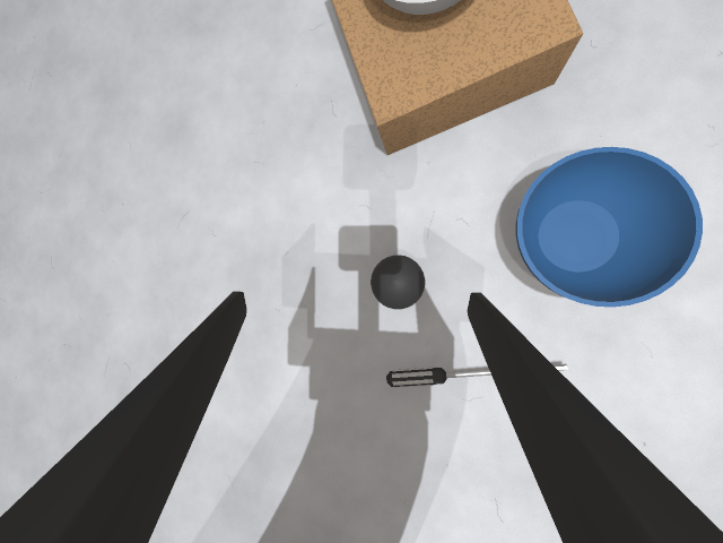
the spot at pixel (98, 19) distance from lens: 34cm
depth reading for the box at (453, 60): 20cm
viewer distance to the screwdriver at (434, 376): 23cm
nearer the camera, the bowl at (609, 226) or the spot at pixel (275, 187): the bowl at (609, 226)
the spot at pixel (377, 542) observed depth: 24cm
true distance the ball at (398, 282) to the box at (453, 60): 15cm
